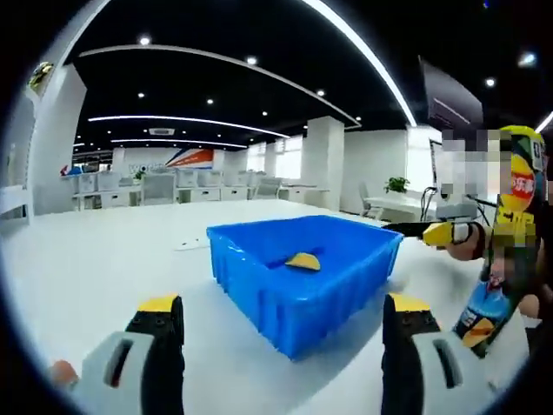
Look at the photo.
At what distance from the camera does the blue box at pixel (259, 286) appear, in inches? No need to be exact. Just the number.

5

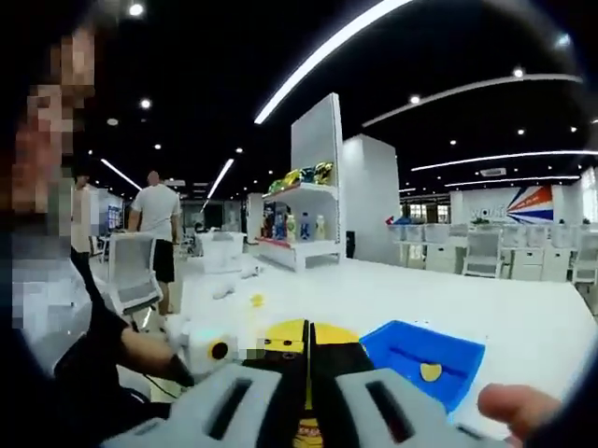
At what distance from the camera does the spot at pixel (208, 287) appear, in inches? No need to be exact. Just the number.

31

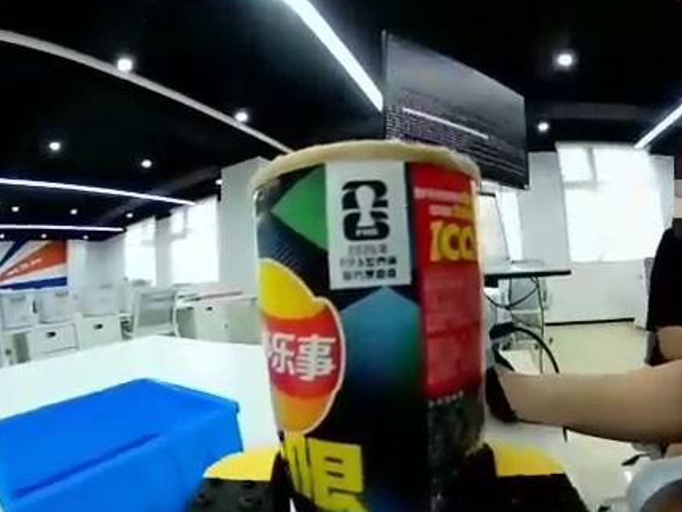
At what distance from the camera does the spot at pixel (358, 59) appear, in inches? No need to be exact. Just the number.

85

